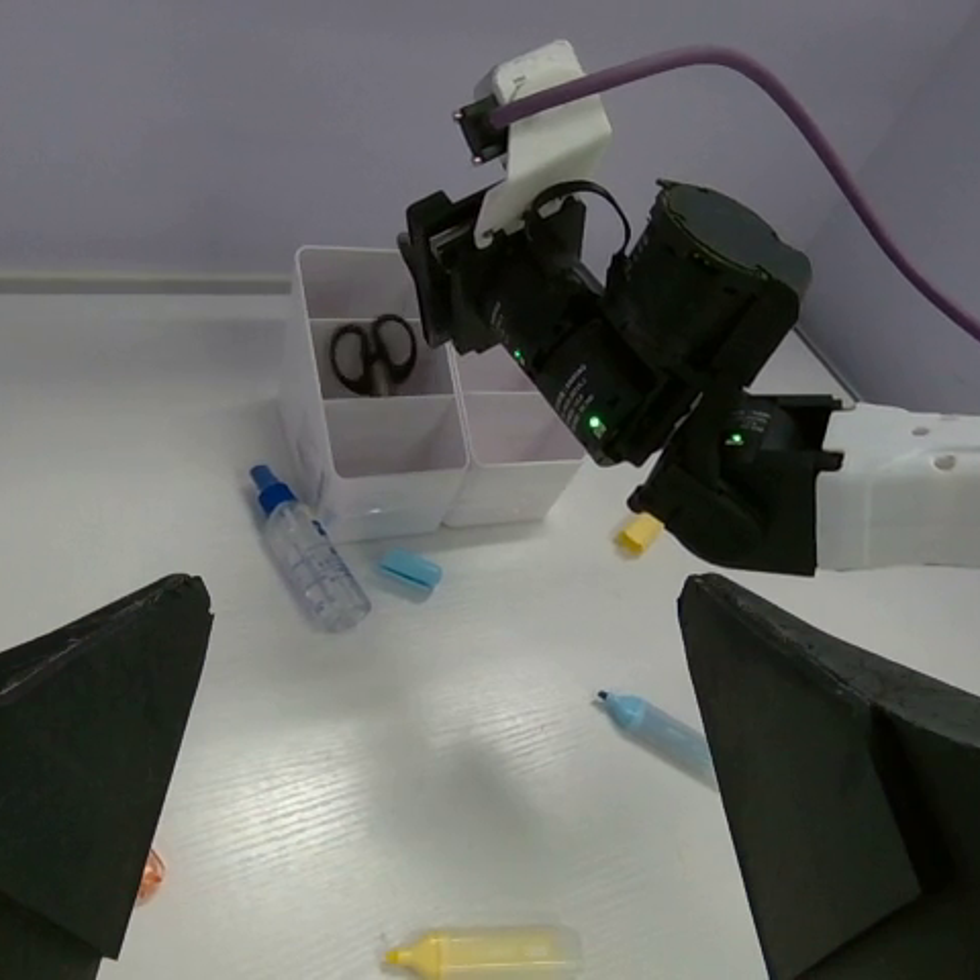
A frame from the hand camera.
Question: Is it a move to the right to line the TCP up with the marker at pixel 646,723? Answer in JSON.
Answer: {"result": true}

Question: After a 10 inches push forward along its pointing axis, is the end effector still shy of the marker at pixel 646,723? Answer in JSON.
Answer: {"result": false}

